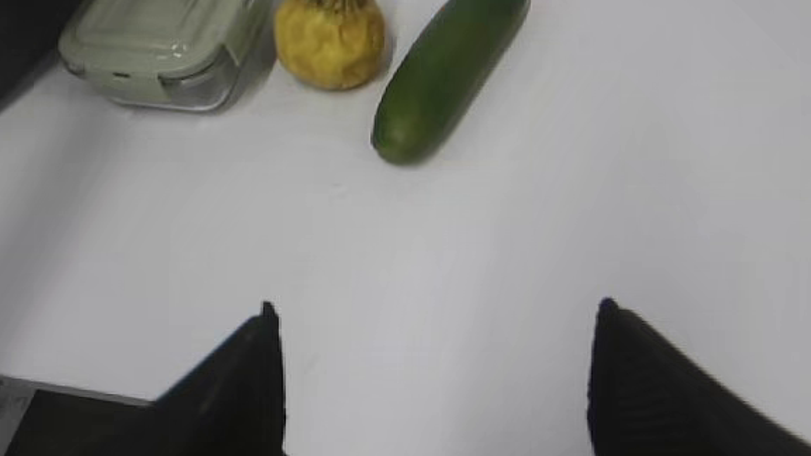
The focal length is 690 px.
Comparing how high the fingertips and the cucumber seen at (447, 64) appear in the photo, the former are lower.
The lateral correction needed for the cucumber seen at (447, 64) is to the right.
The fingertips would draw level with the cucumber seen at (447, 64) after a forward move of 0.310m.
